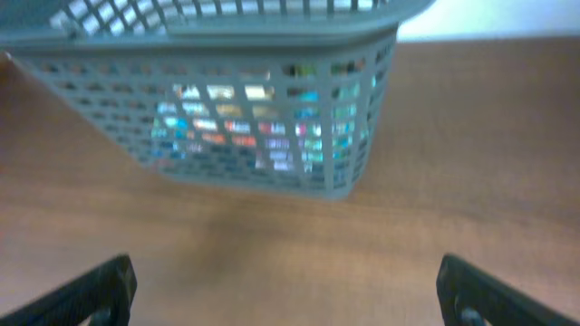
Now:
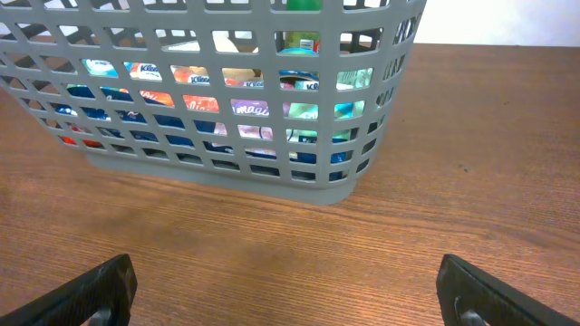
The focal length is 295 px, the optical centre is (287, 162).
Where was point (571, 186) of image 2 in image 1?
[510, 175]
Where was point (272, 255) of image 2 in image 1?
[300, 238]
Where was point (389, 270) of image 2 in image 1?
[376, 244]
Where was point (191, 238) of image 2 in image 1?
[245, 230]
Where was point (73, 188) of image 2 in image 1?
[156, 198]
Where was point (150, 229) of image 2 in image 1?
[217, 225]
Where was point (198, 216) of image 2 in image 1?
[247, 214]
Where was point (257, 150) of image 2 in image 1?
[285, 173]
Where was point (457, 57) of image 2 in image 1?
[442, 56]
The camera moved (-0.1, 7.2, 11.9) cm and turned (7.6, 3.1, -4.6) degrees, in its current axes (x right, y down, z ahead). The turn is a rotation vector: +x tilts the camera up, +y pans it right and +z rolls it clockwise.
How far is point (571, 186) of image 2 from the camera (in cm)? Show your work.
In image 1: (510, 175)
Lens distortion: small
Corrected for the turn = (510, 175) rotated by (-7.6, -3.1, 4.6) degrees = (486, 230)
Shift in x = 486 - 571 = -85 px
Pixels from centre = 486 - 287 = 199 px
Depth = (focal length · move right - pixels from centre · move ahead) / shift = (295 · (-0.1) - 199 · 11.9) / (-85) = (-29.5 - 2368.1) / (-85) = -2397.6 / (-85) = 28.2 cm
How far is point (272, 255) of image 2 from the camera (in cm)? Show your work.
In image 1: (300, 238)
Lens distortion: small
Corrected for the turn = (300, 238) rotated by (-7.6, -3.1, 4.6) degrees = (276, 282)
Shift in y = 282 - 255 = 27 px
Pixels from centre = 282 - 162 = 120 px
Depth = (focal length · move down - pixels from centre · move ahead) / shift = (295 · 7.2 - 120 · 11.9) / 27 = (2124 - 1428) / 27 = 696 / 27 = 25.8 cm
